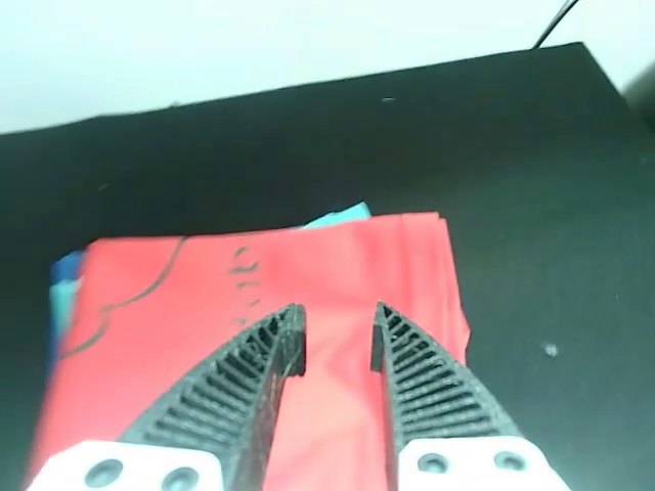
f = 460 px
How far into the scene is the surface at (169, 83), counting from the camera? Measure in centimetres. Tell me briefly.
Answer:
Depth: 33 cm.
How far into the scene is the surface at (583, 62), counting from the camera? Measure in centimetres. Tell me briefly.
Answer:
Depth: 42 cm.
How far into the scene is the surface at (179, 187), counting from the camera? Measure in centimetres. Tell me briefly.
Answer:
Depth: 31 cm.
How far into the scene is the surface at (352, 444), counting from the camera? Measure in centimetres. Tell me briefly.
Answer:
Depth: 21 cm.
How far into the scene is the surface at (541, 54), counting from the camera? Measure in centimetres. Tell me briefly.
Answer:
Depth: 41 cm.
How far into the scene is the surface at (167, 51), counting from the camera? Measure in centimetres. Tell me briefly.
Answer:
Depth: 31 cm.
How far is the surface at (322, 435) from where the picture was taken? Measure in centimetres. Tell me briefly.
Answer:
21 cm from the camera.
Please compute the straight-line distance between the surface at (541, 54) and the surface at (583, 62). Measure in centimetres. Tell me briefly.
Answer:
4 cm or so.
